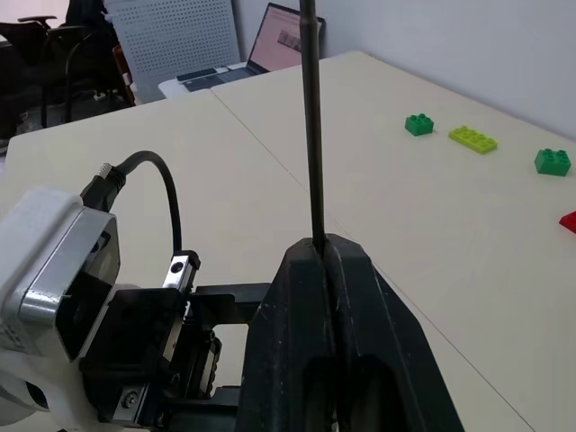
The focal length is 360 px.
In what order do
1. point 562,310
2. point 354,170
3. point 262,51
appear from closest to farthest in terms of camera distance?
point 562,310 → point 354,170 → point 262,51

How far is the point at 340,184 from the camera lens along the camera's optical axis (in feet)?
1.570

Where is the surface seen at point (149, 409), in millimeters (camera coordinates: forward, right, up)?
(126, -48, -70)

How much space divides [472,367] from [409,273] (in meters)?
0.102

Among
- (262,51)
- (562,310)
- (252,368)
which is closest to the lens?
(252,368)

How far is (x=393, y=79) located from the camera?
0.730 m

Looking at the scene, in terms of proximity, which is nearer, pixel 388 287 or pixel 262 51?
pixel 388 287

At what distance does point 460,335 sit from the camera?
11.98 inches

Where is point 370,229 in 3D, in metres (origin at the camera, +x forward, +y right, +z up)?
(0.409, 0.102, -0.018)

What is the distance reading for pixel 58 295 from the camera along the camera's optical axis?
10.0 centimetres

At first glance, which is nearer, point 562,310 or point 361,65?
point 562,310

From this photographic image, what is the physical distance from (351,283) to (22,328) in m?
0.094

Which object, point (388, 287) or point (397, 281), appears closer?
point (388, 287)

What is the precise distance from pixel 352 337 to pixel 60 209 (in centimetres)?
10.1

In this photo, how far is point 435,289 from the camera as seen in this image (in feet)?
1.123

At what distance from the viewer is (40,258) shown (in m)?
0.104

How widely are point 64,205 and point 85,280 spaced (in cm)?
2.5

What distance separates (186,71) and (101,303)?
154.4cm

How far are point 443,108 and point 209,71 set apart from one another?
87.0cm

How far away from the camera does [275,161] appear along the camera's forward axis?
1.756 feet

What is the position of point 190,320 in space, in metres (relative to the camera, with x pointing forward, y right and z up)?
(0.171, -0.045, -0.052)

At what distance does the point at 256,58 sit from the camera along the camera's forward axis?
1.223 metres

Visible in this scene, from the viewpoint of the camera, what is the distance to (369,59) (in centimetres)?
82.2
